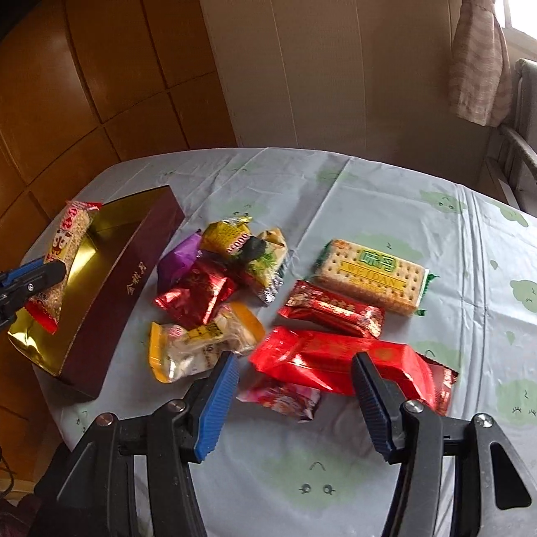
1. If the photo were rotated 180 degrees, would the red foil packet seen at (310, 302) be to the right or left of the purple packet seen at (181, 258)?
Left
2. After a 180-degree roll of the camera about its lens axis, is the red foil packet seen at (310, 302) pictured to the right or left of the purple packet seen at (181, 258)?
Left
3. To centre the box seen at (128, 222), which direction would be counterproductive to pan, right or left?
Right
